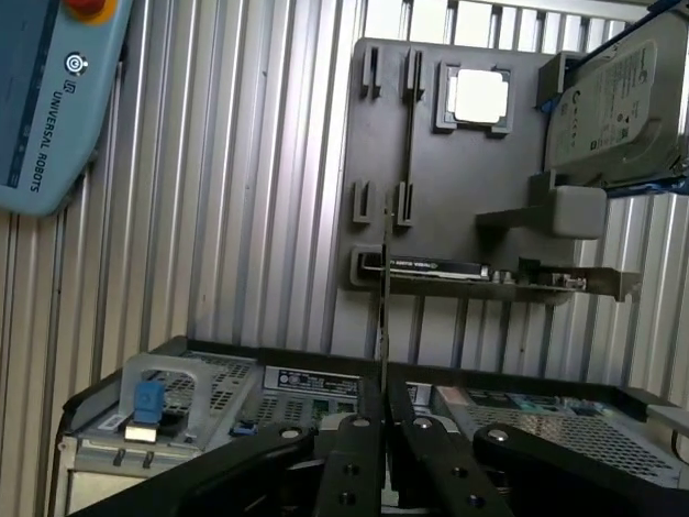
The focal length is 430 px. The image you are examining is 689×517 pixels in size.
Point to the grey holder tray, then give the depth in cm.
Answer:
(434, 183), 37.3 cm

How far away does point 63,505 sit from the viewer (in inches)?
8.48

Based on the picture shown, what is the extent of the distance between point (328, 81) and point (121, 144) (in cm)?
18.6

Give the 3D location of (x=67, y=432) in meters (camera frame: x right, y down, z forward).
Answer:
(-0.140, 0.088, 0.214)

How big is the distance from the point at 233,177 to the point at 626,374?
40.2cm

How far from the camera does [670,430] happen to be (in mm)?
338

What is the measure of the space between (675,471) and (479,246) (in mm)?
201

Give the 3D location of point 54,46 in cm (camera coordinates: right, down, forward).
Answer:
(-21.9, -16.0, 32.5)

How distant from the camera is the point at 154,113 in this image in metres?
0.372

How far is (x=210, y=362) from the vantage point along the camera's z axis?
35.8cm

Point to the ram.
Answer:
(384, 294)

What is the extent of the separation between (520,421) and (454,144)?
22.8cm

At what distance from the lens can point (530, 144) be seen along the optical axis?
0.375 metres

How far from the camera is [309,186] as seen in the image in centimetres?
37.9

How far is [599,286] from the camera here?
0.284 metres

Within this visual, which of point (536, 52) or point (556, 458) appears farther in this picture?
point (536, 52)

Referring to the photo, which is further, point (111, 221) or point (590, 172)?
point (111, 221)

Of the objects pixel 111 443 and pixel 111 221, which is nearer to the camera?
pixel 111 443

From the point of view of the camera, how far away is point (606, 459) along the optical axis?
26.5cm
